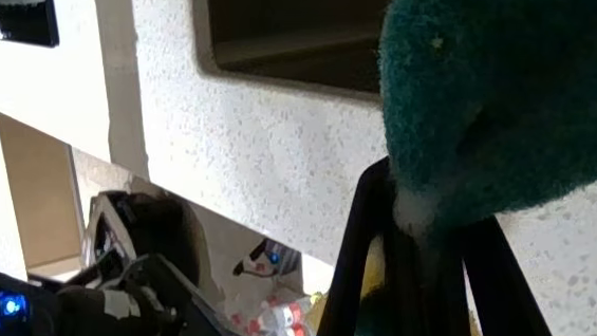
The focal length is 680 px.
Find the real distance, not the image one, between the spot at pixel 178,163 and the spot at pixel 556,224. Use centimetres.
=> 33 cm
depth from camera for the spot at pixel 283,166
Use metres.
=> 0.41 m
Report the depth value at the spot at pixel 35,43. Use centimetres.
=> 77 cm
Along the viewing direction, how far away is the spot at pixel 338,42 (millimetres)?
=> 529 mm
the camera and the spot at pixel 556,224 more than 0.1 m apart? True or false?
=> true
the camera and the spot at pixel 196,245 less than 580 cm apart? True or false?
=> true
